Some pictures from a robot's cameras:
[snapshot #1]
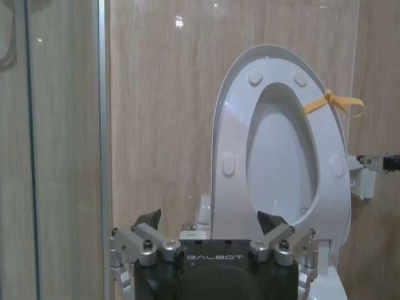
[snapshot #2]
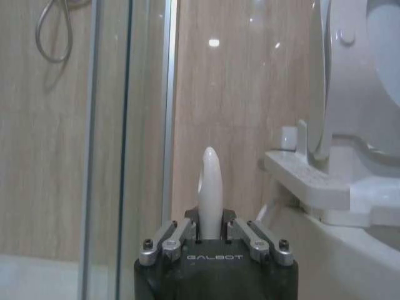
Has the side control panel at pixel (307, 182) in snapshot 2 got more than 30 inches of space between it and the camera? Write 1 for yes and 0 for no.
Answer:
0
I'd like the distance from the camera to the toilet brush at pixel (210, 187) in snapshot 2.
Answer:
~7.2 inches
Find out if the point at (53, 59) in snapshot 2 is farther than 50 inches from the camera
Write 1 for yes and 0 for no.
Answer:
0
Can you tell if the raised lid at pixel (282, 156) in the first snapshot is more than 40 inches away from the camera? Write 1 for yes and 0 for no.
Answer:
0
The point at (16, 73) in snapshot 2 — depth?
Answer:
~31.9 inches
